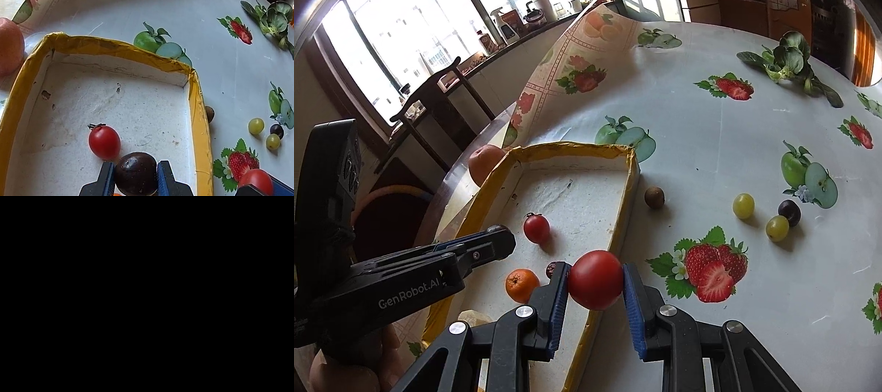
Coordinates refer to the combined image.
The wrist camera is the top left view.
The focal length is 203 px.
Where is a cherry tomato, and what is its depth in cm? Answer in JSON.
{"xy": [104, 142], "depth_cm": 18.2}
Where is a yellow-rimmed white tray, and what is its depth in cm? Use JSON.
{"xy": [203, 116], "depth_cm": 20.9}
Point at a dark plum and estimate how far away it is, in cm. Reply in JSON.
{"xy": [136, 174], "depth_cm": 11.0}
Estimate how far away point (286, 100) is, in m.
0.320
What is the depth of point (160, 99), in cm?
24.8
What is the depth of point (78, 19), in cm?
26.7
